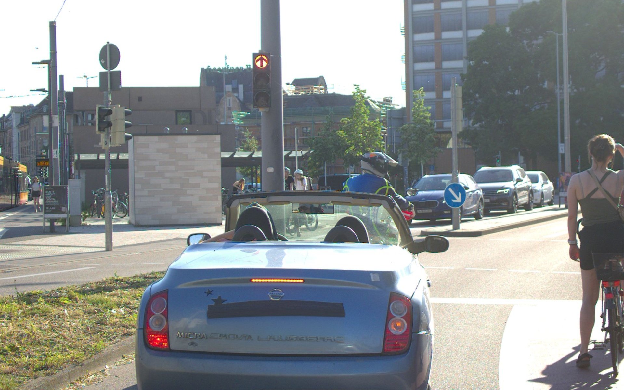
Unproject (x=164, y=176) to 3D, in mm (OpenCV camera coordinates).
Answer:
(-4517, -459, 34534)

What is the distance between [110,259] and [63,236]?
21.8ft

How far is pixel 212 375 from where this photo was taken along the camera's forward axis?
18.8ft

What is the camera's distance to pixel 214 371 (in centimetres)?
575

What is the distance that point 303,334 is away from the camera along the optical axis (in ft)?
19.0

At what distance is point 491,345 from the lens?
10.1 meters

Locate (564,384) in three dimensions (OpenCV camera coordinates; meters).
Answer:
(1.88, 1.42, 8.23)

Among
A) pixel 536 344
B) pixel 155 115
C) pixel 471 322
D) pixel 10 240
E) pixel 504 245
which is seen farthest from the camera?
pixel 155 115

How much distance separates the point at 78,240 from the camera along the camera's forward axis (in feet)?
88.9

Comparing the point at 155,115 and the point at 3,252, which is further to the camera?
the point at 155,115

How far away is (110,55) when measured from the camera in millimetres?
24775

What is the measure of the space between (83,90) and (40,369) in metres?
64.5

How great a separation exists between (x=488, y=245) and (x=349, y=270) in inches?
682

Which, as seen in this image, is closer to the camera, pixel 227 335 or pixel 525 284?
pixel 227 335

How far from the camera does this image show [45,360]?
8472 millimetres

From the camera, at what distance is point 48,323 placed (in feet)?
34.3

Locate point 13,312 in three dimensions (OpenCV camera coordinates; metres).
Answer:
(-2.88, 1.17, 10.83)

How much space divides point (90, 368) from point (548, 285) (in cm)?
862

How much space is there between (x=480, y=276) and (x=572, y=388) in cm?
859

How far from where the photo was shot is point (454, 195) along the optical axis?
2650 centimetres

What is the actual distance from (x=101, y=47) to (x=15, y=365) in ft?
56.3

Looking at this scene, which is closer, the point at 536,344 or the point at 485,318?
the point at 536,344

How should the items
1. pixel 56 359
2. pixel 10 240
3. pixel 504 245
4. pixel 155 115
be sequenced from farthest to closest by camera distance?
pixel 155 115, pixel 10 240, pixel 504 245, pixel 56 359
